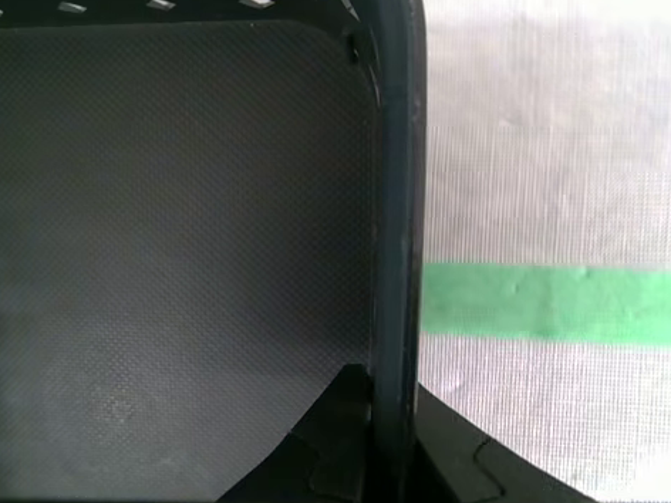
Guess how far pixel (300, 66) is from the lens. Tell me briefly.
From the lens, pixel (300, 66) is about 13.9 cm away.
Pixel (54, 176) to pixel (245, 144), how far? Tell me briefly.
Going straight from pixel (54, 176) to pixel (245, 144) covers 5.5 cm.
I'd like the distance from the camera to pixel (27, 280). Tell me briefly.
The camera sees pixel (27, 280) at a depth of 15.6 cm.
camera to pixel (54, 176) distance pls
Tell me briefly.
Measured from the camera, pixel (54, 176) is 15.1 cm away.
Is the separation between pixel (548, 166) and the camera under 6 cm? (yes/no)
No.
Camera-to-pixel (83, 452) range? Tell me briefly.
The camera is separated from pixel (83, 452) by 15.9 cm.
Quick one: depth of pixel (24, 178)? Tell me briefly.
Pixel (24, 178) lies at roughly 15.3 cm from the camera.
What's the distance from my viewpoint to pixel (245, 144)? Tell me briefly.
The distance between the lens and pixel (245, 144) is 14.3 cm.
